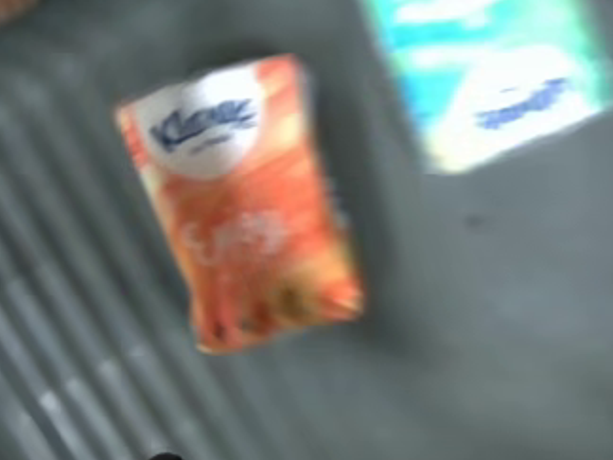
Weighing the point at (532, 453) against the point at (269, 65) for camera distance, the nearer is the point at (269, 65).
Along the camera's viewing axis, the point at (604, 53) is 17.9 cm out.
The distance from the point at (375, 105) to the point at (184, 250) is 7.2 cm.
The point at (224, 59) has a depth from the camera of 19.5 cm.
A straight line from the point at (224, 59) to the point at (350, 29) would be 4.0 cm long.
